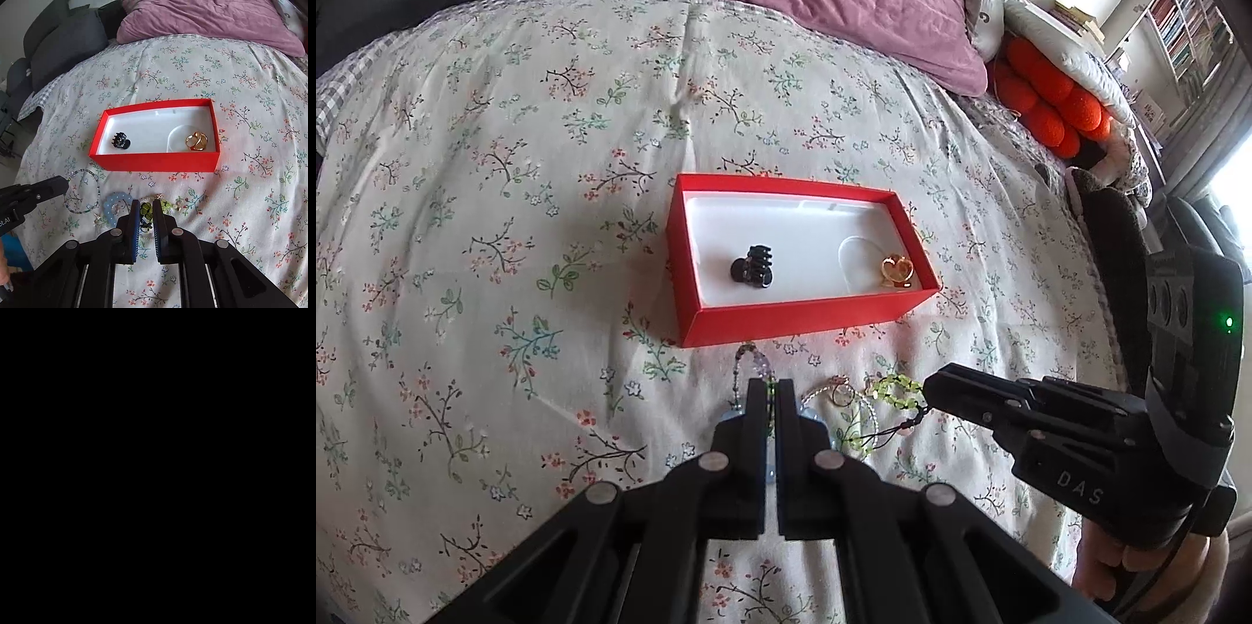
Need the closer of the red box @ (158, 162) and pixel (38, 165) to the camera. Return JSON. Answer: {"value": "red box @ (158, 162)"}
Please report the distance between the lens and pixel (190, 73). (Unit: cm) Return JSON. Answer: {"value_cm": 29.0}
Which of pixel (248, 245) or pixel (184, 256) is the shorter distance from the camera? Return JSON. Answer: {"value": "pixel (184, 256)"}
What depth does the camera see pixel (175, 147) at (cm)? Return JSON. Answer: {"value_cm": 19.5}
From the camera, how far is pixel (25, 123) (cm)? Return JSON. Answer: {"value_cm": 78.6}
